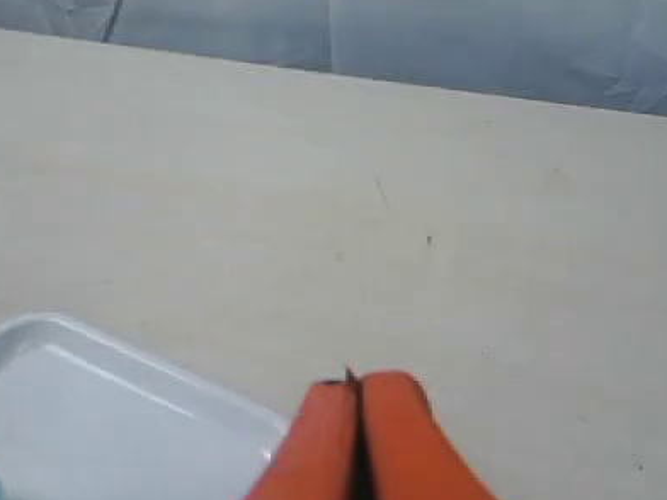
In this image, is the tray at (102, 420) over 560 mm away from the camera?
No.
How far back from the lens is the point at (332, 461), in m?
Estimated at 0.093 m.
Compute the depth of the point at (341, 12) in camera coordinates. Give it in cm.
The depth is 71.7 cm.
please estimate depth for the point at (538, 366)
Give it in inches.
The camera is 18.1 in from the point at (538, 366).
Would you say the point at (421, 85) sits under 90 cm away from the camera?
Yes.
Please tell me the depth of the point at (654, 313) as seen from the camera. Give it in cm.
About 48.8 cm.
